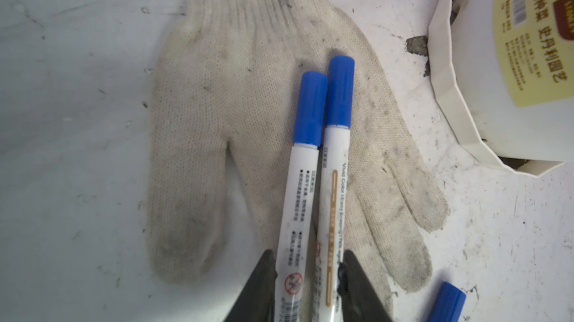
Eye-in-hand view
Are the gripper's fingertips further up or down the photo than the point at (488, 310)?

In the photo, the gripper's fingertips appear further up.

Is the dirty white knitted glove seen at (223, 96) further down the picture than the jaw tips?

Nope.

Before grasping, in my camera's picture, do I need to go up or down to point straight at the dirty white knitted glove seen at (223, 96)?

It's up.

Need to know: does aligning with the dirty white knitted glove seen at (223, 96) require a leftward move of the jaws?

yep

